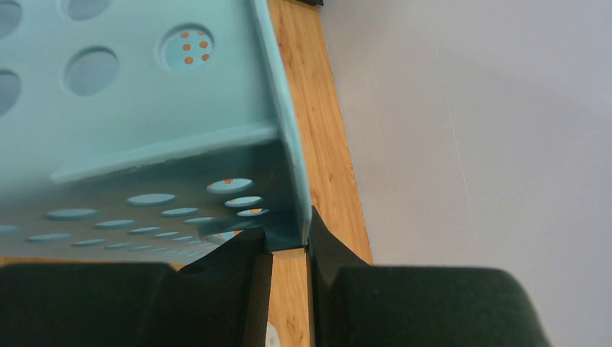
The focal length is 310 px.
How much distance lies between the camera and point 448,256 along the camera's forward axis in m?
0.618

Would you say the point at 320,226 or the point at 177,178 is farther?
the point at 320,226

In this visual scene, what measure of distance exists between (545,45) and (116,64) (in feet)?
1.986

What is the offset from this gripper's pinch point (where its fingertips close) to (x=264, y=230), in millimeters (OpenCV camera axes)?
(-9, 3, -30)

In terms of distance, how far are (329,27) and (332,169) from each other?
33.1 centimetres

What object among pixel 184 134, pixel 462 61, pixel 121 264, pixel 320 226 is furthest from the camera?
pixel 462 61

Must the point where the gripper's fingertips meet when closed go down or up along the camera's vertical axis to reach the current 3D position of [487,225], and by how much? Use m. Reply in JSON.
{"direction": "down", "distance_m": 0.080}

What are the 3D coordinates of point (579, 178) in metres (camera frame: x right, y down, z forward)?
(0.423, 0.010, 0.471)

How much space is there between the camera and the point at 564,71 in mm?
465

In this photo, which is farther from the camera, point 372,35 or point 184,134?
point 372,35

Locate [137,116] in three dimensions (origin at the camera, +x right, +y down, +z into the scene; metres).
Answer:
(-0.036, -0.012, 0.066)

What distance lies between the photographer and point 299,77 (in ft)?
2.109

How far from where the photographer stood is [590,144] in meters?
0.457

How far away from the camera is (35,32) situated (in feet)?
0.235

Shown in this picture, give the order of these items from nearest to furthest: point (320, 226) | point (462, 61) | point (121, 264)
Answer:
point (121, 264) < point (320, 226) < point (462, 61)

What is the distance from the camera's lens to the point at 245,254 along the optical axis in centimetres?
8.7

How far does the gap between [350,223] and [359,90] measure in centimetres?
29.6

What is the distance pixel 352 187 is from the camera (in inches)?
28.18

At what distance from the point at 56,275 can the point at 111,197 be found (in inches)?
1.97

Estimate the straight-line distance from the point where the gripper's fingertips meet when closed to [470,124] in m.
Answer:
0.521

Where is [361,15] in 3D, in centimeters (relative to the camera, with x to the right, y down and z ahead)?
(12.5, -33.3, 66.0)

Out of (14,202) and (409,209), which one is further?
(409,209)

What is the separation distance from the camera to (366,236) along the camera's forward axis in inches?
28.49

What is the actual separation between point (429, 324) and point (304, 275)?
22.20 inches

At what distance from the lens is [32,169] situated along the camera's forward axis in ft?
0.222

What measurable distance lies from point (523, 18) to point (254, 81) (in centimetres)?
59.6

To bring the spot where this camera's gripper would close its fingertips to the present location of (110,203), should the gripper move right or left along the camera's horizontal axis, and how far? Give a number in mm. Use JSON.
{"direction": "left", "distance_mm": 46}
